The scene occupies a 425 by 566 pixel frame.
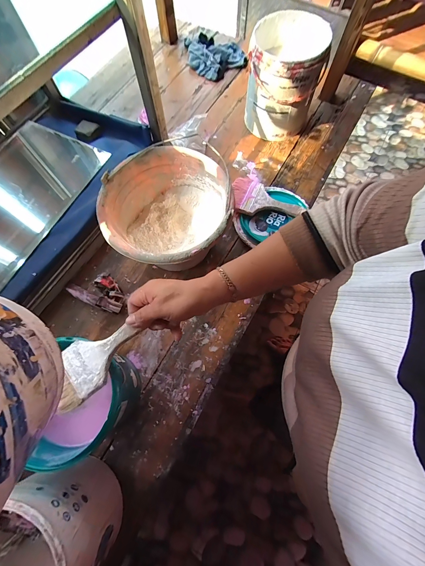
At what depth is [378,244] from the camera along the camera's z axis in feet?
0.88

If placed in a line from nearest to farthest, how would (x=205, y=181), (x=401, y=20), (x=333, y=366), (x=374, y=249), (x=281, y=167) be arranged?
(x=333, y=366)
(x=374, y=249)
(x=205, y=181)
(x=281, y=167)
(x=401, y=20)

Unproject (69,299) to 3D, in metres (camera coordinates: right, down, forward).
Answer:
(-0.314, 0.037, 0.550)

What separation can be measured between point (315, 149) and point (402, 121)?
1.50 metres

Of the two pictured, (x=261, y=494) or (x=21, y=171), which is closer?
(x=21, y=171)

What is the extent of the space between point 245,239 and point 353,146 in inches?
58.15

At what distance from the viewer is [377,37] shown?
1493 millimetres

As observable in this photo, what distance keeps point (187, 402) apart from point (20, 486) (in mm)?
258

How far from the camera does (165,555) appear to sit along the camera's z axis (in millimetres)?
899

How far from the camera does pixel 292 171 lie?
0.65m

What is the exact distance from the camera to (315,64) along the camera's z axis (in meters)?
0.53

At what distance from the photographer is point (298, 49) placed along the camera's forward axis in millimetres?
655

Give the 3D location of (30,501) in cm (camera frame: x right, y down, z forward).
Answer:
(-21.7, 26.2, 30.0)

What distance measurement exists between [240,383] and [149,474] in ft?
2.35

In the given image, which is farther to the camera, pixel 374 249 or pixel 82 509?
pixel 82 509

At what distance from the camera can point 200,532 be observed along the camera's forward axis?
937 millimetres

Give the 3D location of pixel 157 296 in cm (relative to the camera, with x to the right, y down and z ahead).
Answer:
(-7.2, 1.7, 32.6)

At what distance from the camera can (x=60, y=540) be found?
0.28m

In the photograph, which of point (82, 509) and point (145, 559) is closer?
point (82, 509)

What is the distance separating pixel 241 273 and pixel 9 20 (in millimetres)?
735

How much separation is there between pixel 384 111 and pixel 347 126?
1.41 m

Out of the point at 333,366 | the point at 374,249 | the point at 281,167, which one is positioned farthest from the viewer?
the point at 281,167

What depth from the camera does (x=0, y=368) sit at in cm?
15.3
